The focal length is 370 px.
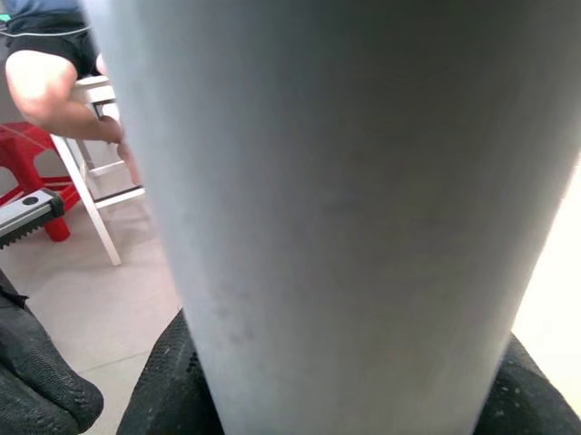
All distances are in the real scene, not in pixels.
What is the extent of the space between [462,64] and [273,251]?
32mm

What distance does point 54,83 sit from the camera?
2.774 feet

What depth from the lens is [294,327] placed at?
0.183 feet

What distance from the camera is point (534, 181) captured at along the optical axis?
0.159ft

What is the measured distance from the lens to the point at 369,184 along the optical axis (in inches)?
1.81

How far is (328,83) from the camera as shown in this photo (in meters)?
0.042

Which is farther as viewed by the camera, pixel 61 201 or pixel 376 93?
pixel 61 201

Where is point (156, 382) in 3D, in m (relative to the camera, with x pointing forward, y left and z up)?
(0.061, 0.022, -0.028)

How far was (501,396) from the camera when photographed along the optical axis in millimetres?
62

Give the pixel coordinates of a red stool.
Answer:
(32,163)

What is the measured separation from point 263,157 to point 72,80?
1017 millimetres

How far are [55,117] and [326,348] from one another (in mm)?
1007

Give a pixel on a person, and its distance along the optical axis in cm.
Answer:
(45, 86), 83.9 cm

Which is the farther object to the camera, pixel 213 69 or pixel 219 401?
pixel 219 401

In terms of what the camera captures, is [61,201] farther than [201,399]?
Yes

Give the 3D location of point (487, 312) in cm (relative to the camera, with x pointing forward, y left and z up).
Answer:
(5.6, -3.0, -1.5)

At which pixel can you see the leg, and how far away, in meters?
(336, 208), 0.048 meters

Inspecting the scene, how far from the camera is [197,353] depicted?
0.064 meters

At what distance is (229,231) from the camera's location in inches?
2.01

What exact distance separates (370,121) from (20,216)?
194mm
